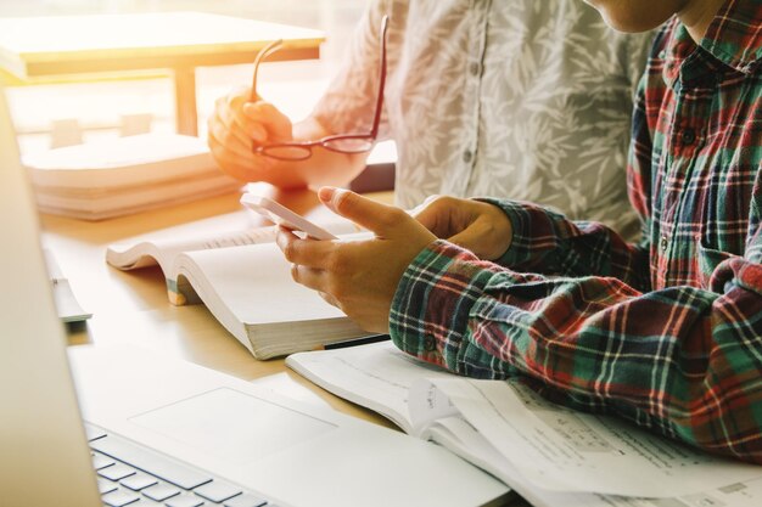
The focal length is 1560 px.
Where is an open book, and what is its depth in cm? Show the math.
Position in the image: (242, 286)
Edge pixels: (113, 244), (364, 334)
Span in the image = sqrt((364 - 113)^2 + (334 - 244)^2) = 267 px
Real span ≈ 26.8 cm
Depth = focal length * real span / span in the image = 1560 * 26.8 / 267 = 156.6 cm
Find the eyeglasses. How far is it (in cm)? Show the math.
Position in the image: (331, 140)
Edge pixels: (252, 150), (382, 91)
Span in the image = sqrt((382 - 252)^2 + (150 - 91)^2) = 143 px
Real span ≈ 19.7 cm
Depth = focal length * real span / span in the image = 1560 * 19.7 / 143 = 214.9 cm
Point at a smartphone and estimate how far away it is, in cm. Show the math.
Position in the image: (284, 217)
Edge pixels: (241, 196), (337, 238)
Span in the image = sqrt((337 - 241)^2 + (238 - 196)^2) = 105 px
Real span ≈ 9.6 cm
Depth = focal length * real span / span in the image = 1560 * 9.6 / 105 = 142.6 cm
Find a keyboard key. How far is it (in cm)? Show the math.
Position in the image: (150, 462)
Edge pixels: (95, 440), (205, 483)
Span in the image = sqrt((205 - 95)^2 + (483 - 440)^2) = 118 px
Real span ≈ 9.2 cm
Depth = focal length * real span / span in the image = 1560 * 9.2 / 118 = 121.6 cm
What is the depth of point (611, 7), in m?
1.546
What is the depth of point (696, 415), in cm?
120.9
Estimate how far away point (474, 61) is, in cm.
214.2
